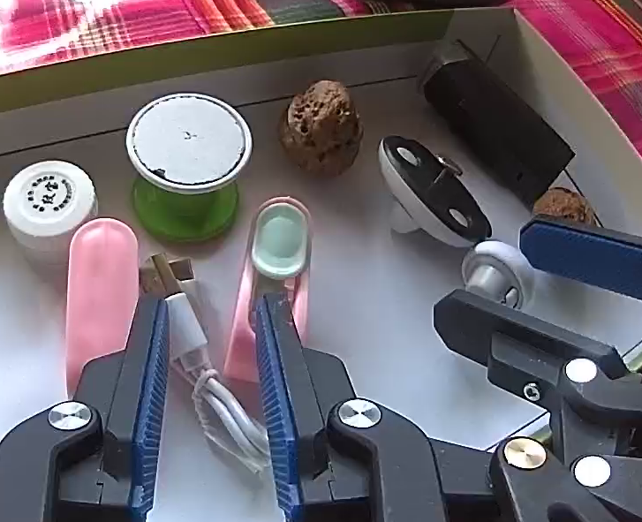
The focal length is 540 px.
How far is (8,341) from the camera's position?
0.428 feet

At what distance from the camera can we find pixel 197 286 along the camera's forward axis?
0.501 ft

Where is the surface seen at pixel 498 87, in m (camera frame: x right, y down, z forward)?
(0.068, -0.061, 0.188)

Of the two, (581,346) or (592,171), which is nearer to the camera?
(581,346)

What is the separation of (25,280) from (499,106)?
0.553 feet

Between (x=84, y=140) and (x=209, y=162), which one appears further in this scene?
(x=84, y=140)

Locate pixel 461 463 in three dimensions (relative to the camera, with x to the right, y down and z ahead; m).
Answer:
(0.023, 0.032, 0.081)

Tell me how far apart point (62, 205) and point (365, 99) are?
123mm

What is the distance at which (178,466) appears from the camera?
0.129 metres

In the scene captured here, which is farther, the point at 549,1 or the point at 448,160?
the point at 549,1

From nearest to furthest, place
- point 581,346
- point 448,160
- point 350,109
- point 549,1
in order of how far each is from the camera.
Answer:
point 581,346
point 350,109
point 448,160
point 549,1

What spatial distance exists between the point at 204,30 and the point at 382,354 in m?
0.150

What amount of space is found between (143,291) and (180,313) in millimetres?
12

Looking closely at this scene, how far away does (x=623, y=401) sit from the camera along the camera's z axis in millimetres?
97

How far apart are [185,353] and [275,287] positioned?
2.8 centimetres

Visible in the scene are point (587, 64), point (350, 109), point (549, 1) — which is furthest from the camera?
point (549, 1)

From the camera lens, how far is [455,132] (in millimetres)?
208

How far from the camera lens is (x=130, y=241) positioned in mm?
129

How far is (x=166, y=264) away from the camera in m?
0.135

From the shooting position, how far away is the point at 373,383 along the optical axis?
0.153m

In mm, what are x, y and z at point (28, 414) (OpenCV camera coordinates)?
(-73, 43, 123)

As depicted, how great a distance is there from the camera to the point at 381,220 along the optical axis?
180 mm

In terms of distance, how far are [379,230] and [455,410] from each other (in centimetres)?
6.3
